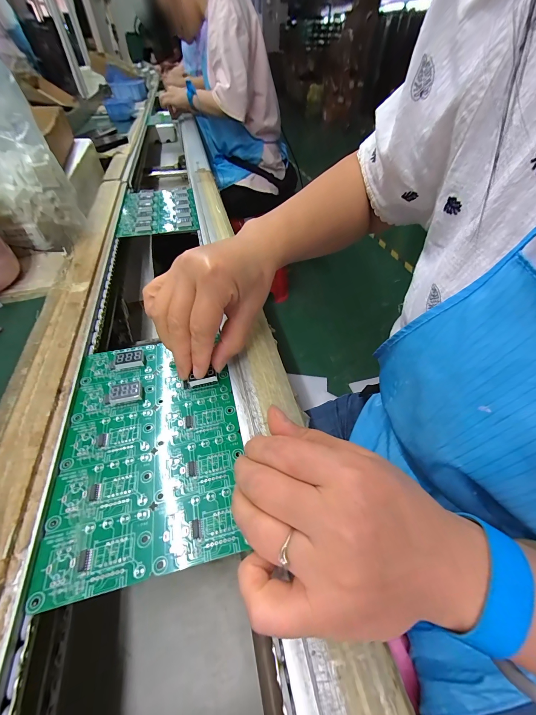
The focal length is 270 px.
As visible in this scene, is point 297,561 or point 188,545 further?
point 188,545

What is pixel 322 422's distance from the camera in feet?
1.335

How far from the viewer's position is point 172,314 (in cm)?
20.4

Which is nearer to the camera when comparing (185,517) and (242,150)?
(185,517)

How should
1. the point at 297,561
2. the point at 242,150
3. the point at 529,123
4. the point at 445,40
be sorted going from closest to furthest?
1. the point at 297,561
2. the point at 529,123
3. the point at 445,40
4. the point at 242,150

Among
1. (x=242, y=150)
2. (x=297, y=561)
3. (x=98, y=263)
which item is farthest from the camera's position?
(x=242, y=150)

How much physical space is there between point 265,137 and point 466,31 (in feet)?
3.666

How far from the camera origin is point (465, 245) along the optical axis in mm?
188

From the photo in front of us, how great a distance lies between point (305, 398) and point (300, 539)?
1026mm

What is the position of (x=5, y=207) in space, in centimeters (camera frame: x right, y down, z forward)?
(-32.1, -18.4, 33.2)

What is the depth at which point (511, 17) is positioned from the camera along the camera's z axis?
0.510 ft

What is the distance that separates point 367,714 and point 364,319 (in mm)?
1484

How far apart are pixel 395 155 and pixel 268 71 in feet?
3.790

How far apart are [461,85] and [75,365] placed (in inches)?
14.05

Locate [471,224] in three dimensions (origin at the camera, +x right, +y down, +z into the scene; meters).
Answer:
(0.139, -0.091, 0.185)

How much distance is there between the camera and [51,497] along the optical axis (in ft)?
0.574

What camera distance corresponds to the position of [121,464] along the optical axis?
0.190 meters

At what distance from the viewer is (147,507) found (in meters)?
0.173

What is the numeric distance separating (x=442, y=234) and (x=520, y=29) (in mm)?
111

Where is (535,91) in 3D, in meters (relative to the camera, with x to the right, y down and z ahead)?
(0.145, -0.145, 0.148)

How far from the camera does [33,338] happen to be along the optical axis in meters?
0.254

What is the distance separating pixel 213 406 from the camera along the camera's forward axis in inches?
8.71

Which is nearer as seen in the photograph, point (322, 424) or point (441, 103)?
point (441, 103)
